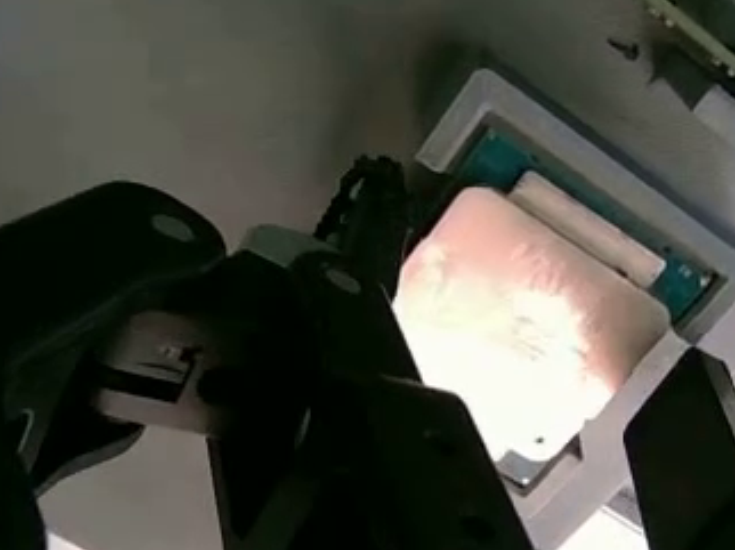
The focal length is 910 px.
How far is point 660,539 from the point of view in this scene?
0.13m

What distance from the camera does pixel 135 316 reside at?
10.3 centimetres

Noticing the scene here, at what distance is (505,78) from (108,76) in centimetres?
6.5

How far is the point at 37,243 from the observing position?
0.333 ft

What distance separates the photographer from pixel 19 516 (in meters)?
0.07

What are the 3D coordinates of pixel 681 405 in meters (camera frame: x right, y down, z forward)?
(0.050, 0.021, 0.140)

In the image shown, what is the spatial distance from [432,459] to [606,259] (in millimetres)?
69

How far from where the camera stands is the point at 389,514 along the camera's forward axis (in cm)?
8.0

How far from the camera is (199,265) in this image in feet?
0.36

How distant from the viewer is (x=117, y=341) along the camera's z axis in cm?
10.4

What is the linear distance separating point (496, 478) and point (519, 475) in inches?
3.06

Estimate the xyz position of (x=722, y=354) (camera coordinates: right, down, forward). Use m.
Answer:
(0.066, 0.015, 0.162)

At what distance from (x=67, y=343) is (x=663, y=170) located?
0.10m

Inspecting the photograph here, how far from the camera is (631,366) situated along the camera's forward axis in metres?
0.15

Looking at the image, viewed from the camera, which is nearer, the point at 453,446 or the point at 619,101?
the point at 453,446

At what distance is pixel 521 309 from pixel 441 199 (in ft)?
0.07

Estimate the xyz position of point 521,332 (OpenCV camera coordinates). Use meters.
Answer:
(0.026, 0.010, 0.149)

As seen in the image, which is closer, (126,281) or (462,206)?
(126,281)

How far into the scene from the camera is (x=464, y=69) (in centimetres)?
14.7

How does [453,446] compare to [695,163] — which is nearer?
[453,446]

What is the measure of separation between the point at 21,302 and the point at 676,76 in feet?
0.32
